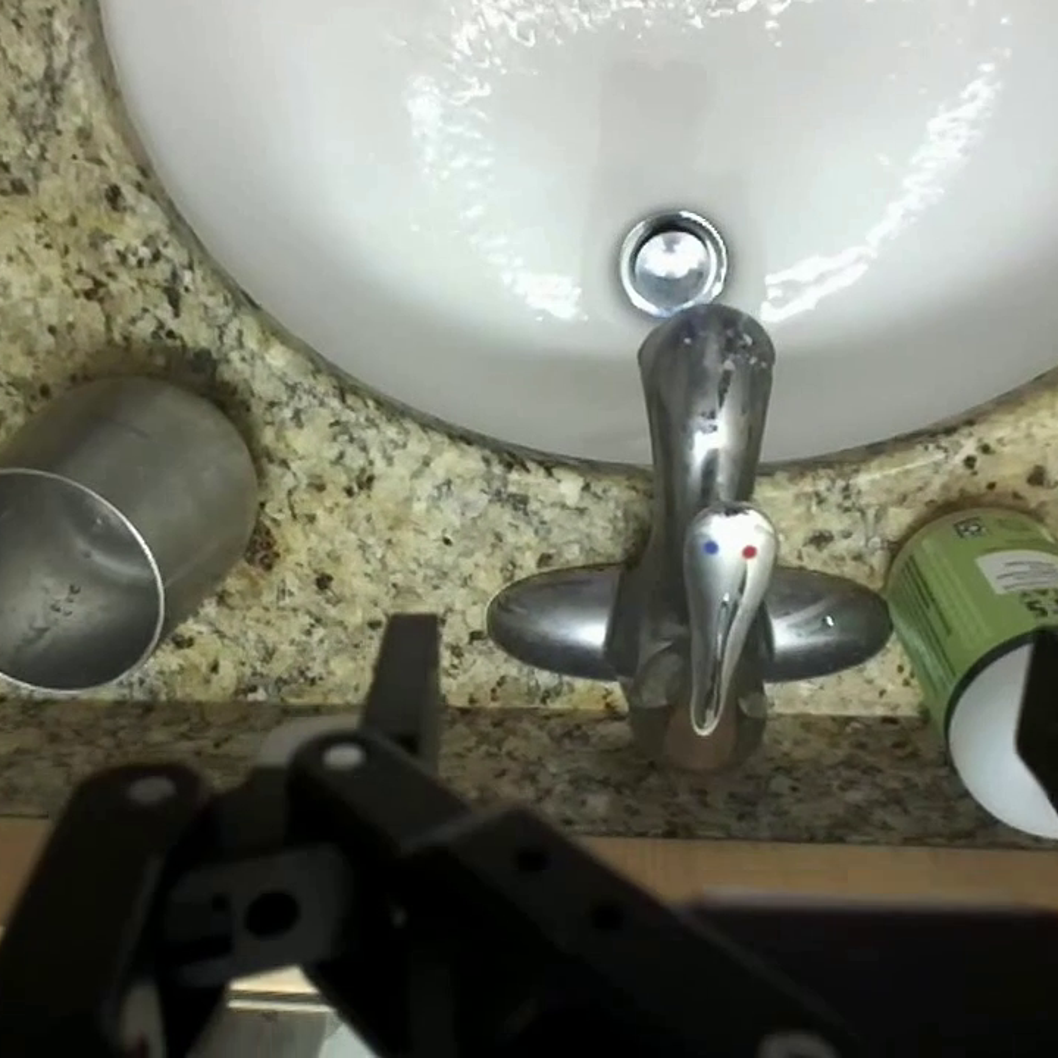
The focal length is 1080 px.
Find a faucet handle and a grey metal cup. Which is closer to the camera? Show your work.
Faucet handle: pixel (728, 560), depth ≈ 31.5 cm
Grey metal cup: pixel (88, 531), depth ≈ 39.5 cm
Depths: 31.5 < 39.5
Closer to the camera: faucet handle
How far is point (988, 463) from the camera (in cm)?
40.5
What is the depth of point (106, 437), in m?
0.349
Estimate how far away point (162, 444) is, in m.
0.362
